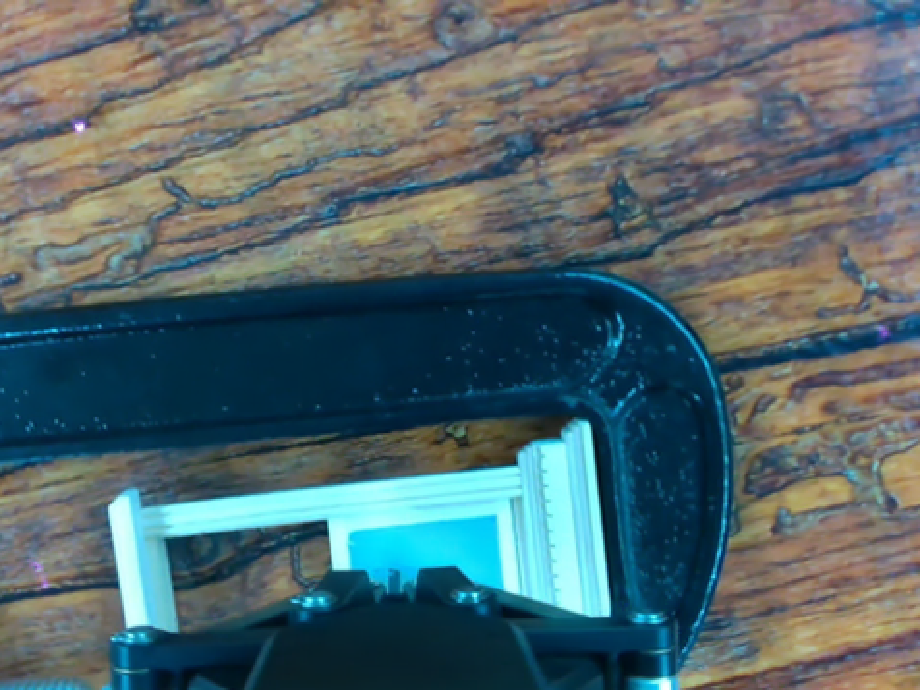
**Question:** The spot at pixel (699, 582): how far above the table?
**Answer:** About 0.018 metres.

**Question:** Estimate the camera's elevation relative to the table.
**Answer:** About 0.276 metres.

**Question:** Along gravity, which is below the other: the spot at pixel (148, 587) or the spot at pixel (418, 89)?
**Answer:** The spot at pixel (418, 89).

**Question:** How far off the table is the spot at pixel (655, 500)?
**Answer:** About 0.016 metres.

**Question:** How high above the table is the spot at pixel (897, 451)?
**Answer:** About 0.000 metres.

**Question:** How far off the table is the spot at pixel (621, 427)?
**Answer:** About 0.016 metres.

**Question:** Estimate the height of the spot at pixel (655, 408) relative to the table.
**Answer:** About 0.016 metres.

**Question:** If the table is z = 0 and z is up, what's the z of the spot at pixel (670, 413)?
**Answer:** About 0.016 metres.

